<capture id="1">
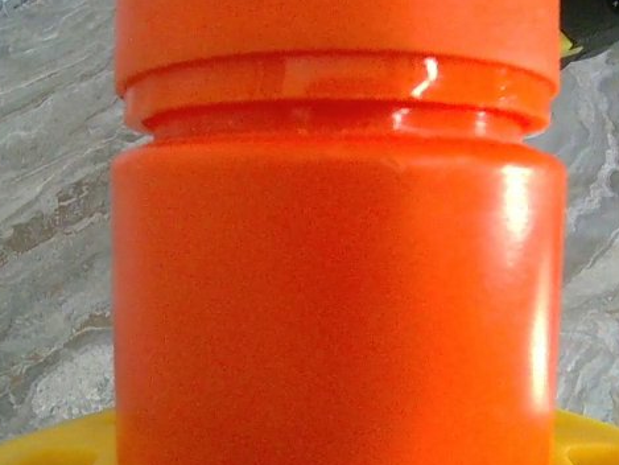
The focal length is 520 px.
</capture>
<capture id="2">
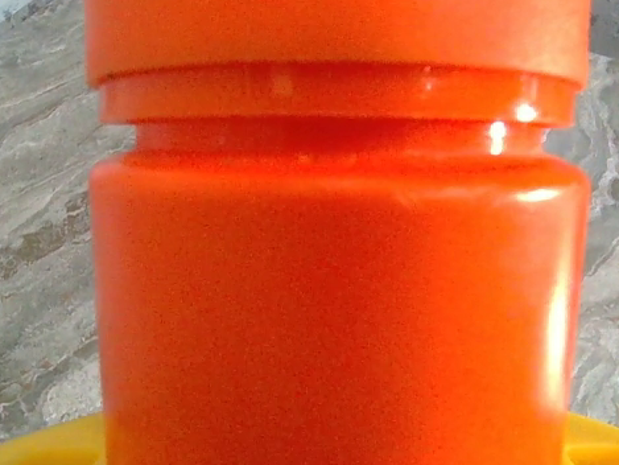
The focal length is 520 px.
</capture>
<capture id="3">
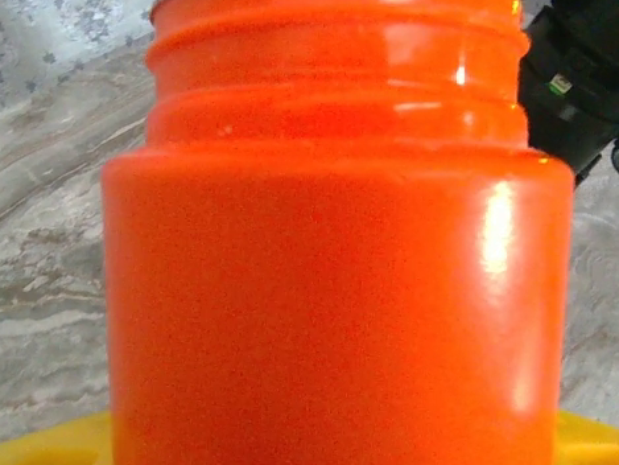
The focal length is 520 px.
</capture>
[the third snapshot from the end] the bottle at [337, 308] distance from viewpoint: 1.9 in
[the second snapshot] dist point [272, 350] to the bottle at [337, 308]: 0.3 in
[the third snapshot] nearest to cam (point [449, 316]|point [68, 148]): Point [449, 316]
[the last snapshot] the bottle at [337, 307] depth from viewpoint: 1.9 in
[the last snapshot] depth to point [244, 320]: 1.9 in
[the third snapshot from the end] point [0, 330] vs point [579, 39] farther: Point [0, 330]
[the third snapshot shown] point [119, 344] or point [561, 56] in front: Point [119, 344]
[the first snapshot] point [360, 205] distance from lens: 1.8 in
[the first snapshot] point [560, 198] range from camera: 2.2 in
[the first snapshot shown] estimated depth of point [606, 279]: 14.6 in
